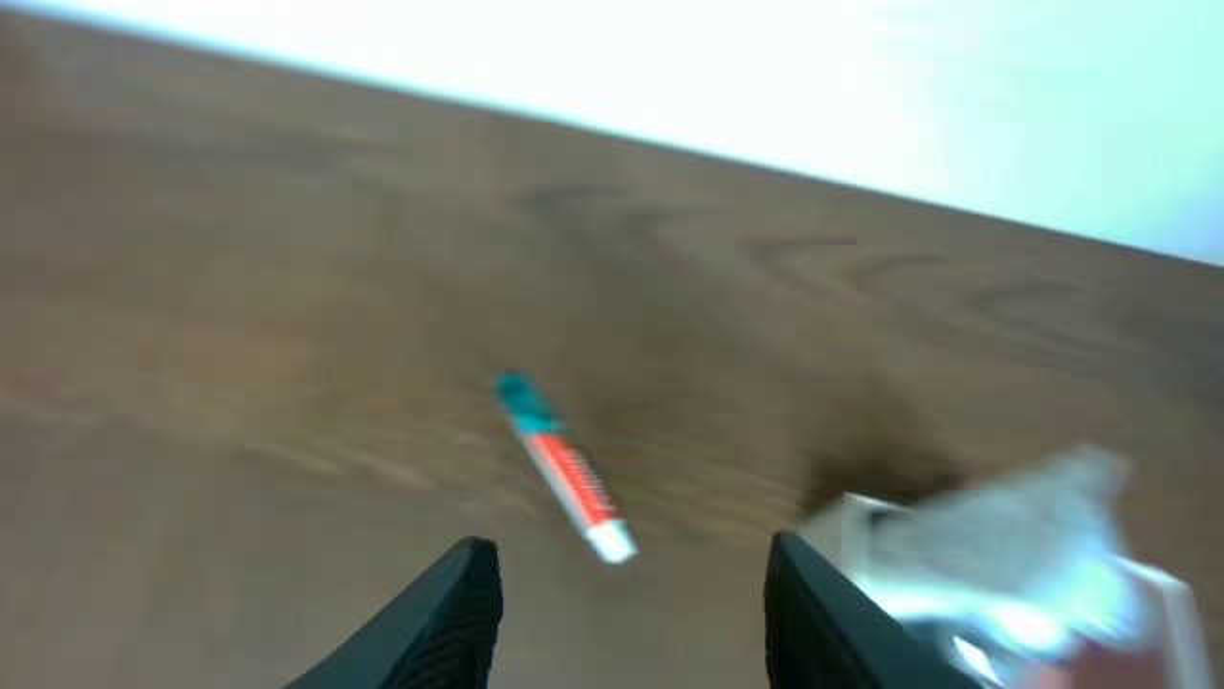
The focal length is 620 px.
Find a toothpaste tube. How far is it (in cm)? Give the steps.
Pixel: (567, 471)
Endpoints: (503, 374), (625, 560)
Size in pixels = sqrt((625 - 503)**2 + (560 - 374)**2) = 222 px
True size ~ 15.5 cm
Distance = focal length * true size / size in pixels = 620 * 15.5 / 222 = 43.3 cm
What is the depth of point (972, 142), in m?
0.519
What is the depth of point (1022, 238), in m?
0.582
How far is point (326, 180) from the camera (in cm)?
51.4
